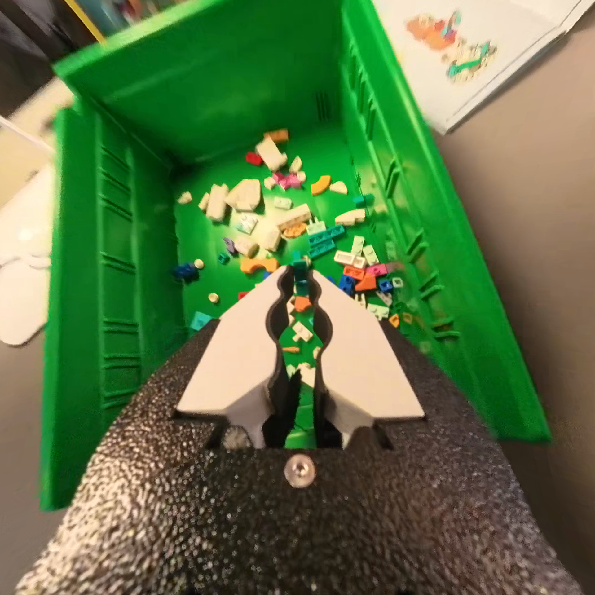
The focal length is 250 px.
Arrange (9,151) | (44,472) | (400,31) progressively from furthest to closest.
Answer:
(9,151) > (400,31) > (44,472)

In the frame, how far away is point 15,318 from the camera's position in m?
0.273

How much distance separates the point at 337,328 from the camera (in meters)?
0.091

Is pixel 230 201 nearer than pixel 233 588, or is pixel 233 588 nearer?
pixel 233 588

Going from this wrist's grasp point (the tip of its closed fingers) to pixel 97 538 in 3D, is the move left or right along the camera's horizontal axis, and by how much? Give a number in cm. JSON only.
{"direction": "left", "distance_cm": 3.3}

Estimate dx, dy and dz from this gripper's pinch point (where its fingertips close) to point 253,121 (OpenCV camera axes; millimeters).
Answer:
(-43, -153, 86)

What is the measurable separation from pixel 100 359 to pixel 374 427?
0.167m

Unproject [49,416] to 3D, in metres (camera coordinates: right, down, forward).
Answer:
(-0.123, 0.059, 0.124)

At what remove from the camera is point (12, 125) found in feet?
0.718

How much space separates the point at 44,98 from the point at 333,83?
41.5cm

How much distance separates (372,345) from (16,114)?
57.5 cm

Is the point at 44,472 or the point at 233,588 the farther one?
the point at 44,472

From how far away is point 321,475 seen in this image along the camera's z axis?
4.9 centimetres

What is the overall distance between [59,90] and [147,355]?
0.425 meters

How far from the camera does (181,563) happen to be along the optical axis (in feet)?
0.128

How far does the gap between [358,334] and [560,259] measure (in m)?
0.197

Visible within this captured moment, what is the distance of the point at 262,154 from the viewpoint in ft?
0.761

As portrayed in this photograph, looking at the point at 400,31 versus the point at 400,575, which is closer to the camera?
the point at 400,575

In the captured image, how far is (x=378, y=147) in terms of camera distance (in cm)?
16.2

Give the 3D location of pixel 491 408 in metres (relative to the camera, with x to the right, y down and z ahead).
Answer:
(0.080, 0.046, 0.103)

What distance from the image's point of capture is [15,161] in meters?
0.332

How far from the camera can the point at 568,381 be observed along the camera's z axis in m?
0.167

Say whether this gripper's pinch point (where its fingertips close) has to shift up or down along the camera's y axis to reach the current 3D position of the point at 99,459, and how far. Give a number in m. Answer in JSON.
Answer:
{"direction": "down", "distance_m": 0.051}

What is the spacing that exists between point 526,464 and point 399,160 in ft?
0.685

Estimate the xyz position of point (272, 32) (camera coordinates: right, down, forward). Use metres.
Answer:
(-0.018, -0.192, 0.181)

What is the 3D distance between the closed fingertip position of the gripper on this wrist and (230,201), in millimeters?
128

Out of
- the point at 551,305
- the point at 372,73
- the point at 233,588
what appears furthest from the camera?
the point at 551,305
